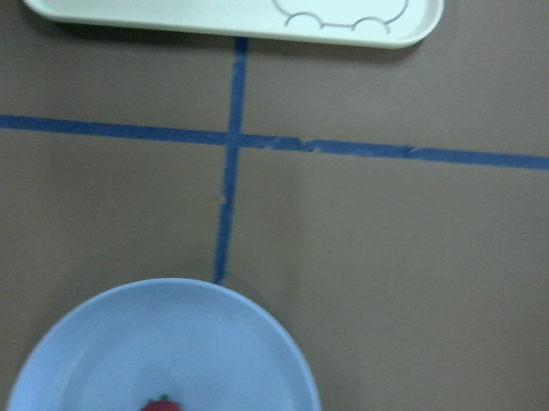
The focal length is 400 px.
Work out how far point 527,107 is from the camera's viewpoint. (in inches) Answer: around 11.6in
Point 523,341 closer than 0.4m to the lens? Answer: yes
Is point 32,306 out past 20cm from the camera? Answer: yes
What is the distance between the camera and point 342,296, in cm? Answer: around 28.4cm
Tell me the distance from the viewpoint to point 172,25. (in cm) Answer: around 28.8cm
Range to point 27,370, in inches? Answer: around 9.9in
